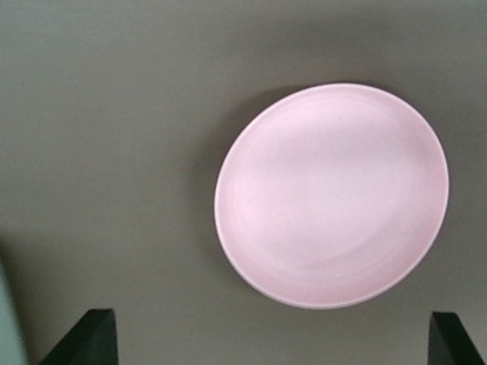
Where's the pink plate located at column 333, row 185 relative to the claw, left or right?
right

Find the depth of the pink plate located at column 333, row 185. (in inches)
18.2

